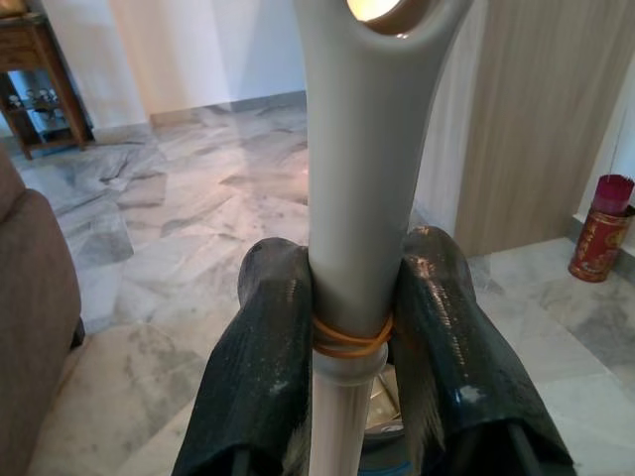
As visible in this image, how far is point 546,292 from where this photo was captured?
1168 mm

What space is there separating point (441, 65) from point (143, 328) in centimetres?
126.3

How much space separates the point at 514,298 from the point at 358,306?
1210 millimetres

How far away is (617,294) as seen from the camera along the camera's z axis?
114.6cm

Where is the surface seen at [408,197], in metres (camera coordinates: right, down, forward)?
(0.016, -0.007, 0.077)

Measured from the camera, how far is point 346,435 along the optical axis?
12.4cm

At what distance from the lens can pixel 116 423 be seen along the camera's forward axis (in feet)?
3.063

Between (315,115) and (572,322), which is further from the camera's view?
(572,322)

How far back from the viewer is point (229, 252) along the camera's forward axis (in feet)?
4.711

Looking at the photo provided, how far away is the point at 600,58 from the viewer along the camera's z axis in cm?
102.3

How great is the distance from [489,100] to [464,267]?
105.6 centimetres

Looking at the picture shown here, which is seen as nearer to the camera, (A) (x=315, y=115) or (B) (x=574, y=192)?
(A) (x=315, y=115)

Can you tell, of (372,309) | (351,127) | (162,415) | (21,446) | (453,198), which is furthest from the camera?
(453,198)

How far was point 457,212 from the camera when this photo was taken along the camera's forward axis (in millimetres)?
1198

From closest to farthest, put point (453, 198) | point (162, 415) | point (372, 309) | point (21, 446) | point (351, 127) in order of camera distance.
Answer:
point (351, 127) < point (372, 309) < point (21, 446) < point (162, 415) < point (453, 198)

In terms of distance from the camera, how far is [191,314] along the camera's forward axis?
1.200 metres

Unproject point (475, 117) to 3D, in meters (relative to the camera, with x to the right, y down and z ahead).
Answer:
(0.392, -0.305, 1.031)

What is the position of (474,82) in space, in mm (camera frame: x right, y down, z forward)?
(373, -378, 988)

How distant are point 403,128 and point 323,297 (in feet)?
0.125

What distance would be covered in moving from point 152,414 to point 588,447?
95.3cm

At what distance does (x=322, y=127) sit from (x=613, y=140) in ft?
4.556

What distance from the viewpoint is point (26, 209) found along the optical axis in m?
0.915

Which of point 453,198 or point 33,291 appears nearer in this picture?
point 33,291
